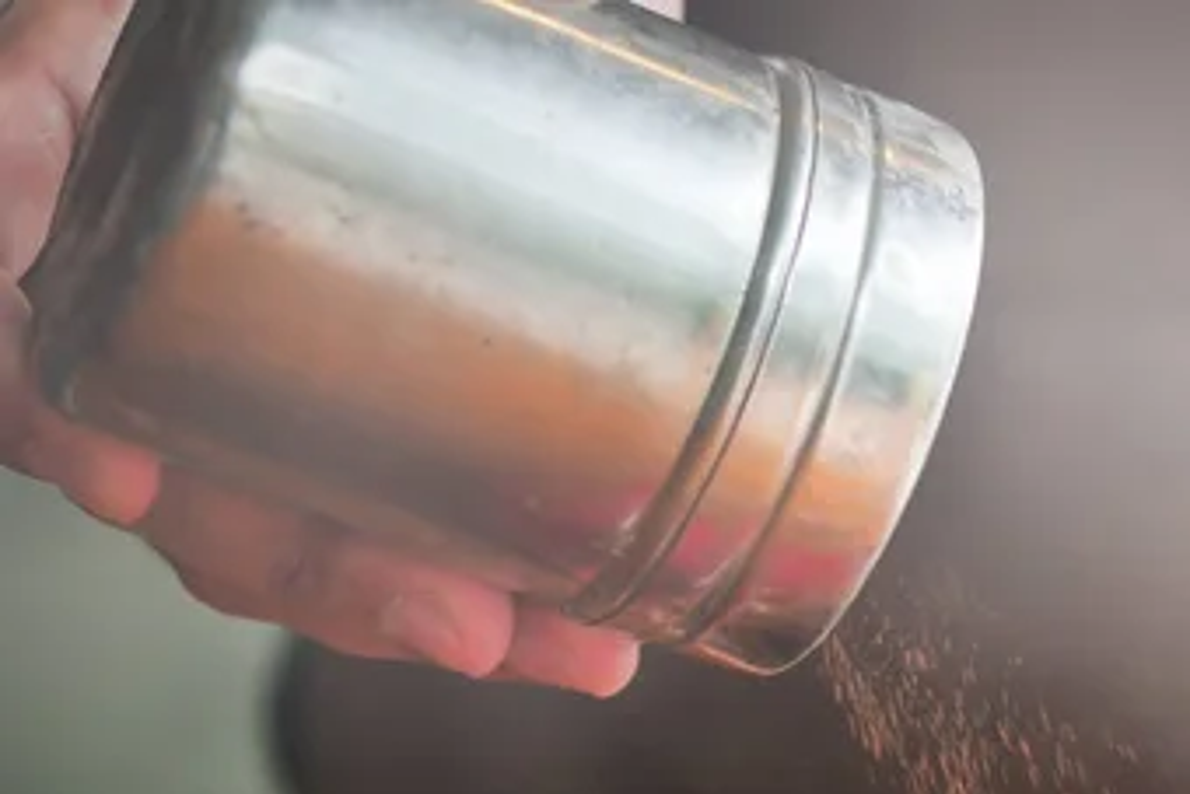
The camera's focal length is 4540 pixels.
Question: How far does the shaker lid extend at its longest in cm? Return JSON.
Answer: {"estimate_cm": 7.9}

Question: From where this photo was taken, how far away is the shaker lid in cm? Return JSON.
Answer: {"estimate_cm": 61.2}

